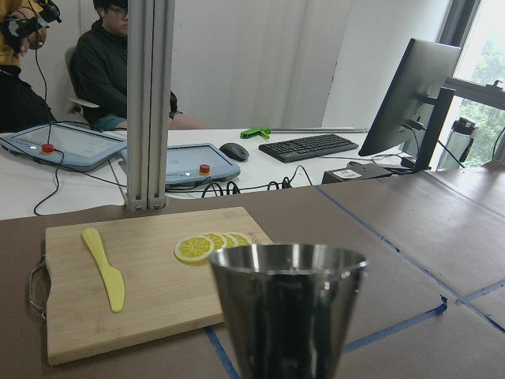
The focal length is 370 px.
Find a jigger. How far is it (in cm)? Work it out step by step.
Position in the image: (267, 319)
Edge pixels: (222, 311), (351, 311)
Apparent size = 351 - 222 = 129 px
True size ≈ 7.5 cm
Distance = focal length × true size / apparent size = 370 × 7.5 / 129 = 21.5 cm
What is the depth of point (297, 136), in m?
1.535
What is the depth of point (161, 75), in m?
0.560
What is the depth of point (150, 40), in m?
0.530
